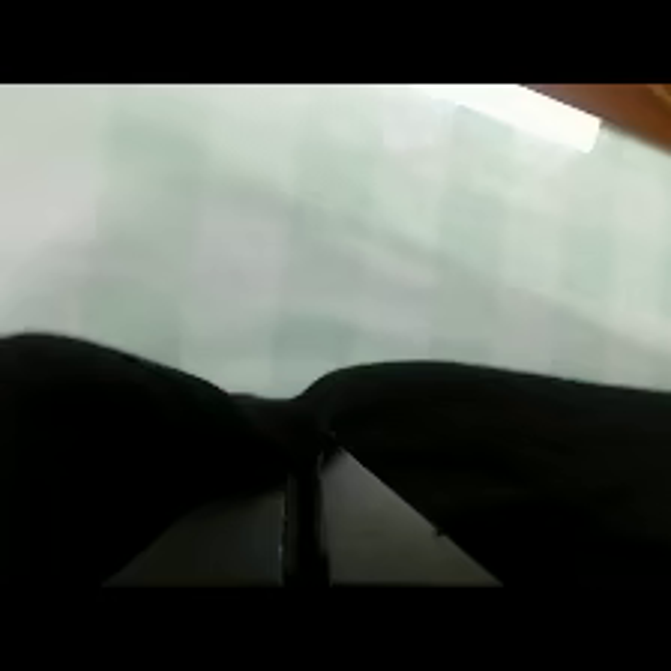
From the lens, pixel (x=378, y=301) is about 13 inches away.
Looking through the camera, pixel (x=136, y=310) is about 11 inches away.
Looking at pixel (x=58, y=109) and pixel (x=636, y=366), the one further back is pixel (x=636, y=366).
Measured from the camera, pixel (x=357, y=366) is 12 inches away.
